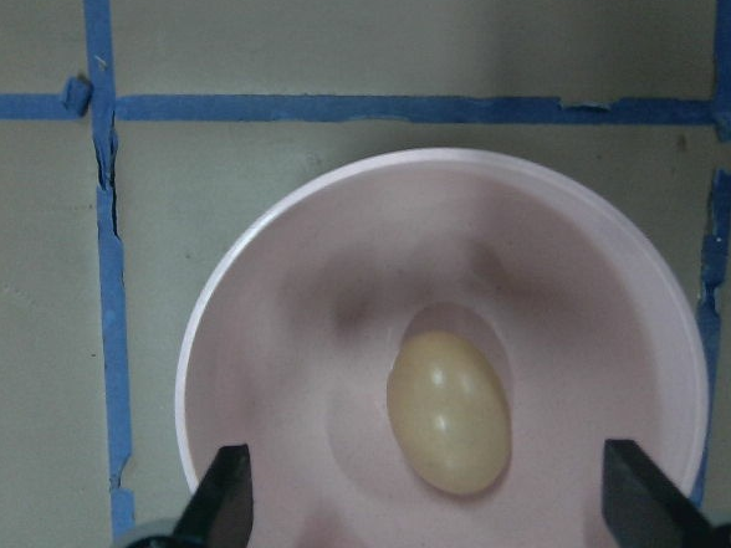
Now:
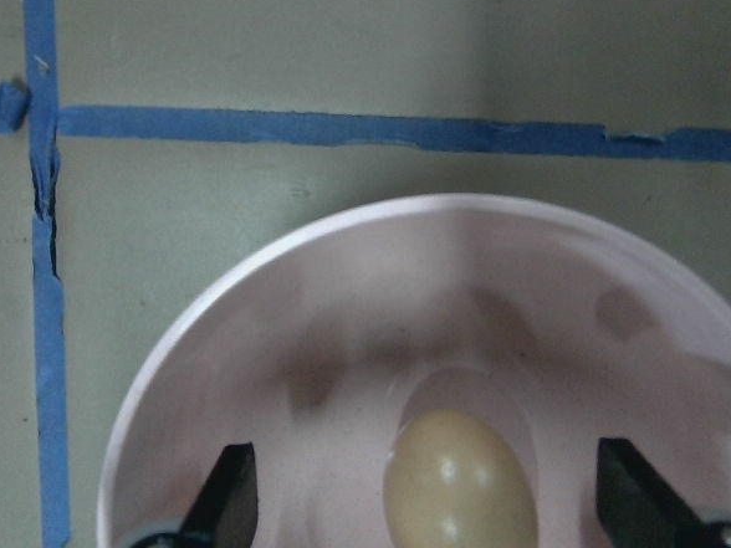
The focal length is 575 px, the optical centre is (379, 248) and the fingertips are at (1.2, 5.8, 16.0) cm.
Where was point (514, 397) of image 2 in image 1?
[492, 323]
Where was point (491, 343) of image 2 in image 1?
[473, 279]
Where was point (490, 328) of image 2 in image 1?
[472, 267]
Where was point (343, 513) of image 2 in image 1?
[357, 421]
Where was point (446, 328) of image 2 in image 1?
[437, 267]
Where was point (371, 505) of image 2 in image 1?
[378, 414]
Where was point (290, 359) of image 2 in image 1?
[311, 295]
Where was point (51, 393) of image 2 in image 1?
[114, 332]
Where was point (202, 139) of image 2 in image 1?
[233, 120]
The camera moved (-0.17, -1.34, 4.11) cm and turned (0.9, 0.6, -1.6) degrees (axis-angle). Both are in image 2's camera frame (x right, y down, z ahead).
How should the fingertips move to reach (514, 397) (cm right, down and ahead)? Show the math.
In image 1: (492, 323)
Lens distortion: small
With the camera's turn undone = (492, 323) rotated by (-0.9, -0.6, 1.6) degrees = (484, 335)
Parallax in y = 335 - 397 = -62 px
Pixels from centre = 335 - 248 = 87 px
Depth = (focal length * move down - pixels from centre * move ahead) / parallax = (575 * (-1.34) - 87 * 4.11) / (-62) = (-770.5 - 357.57) / (-62) = -1128.07 / (-62) = 18.2 cm
Right of the camera = (x - centre x) * depth / focal length = (514 - 379) * 18.2 / 575 = 4.3 cm
Down from the camera = (y - centre y) * depth / focal length = (397 - 248) * 18.2 / 575 = 4.7 cm
From the fingertips = (right, down, depth) - fingertips = (4.3, 4.7, 18.2) - (1.2, 5.8, 16.0) = (3.1, -1.1, 2.2) cm
If I closed now, would that point be between the fingertips? no
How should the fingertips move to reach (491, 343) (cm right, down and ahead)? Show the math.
In image 1: (473, 279)
Lens distortion: small
With the camera's turn undone = (473, 279) rotated by (-0.9, -0.6, 1.6) degrees = (466, 291)
Parallax in y = 291 - 343 = -52 px
Pixels from centre = 291 - 248 = 43 px
Depth = (focal length * move down - pixels from centre * move ahead) / parallax = (575 * (-1.34) - 43 * 4.11) / (-52) = (-770.5 - 176.73) / (-52) = -947.23 / (-52) = 18.2 cm
Right of the camera = (x - centre x) * depth / focal length = (491 - 379) * 18.2 / 575 = 3.5 cm
Down from the camera = (y - centre y) * depth / focal length = (343 - 248) * 18.2 / 575 = 3.0 cm
From the fingertips = (right, down, depth) - fingertips = (3.5, 3.0, 18.2) - (1.2, 5.8, 16.0) = (2.3, -2.8, 2.2) cm
If I closed now, would that point be between the fingertips? no
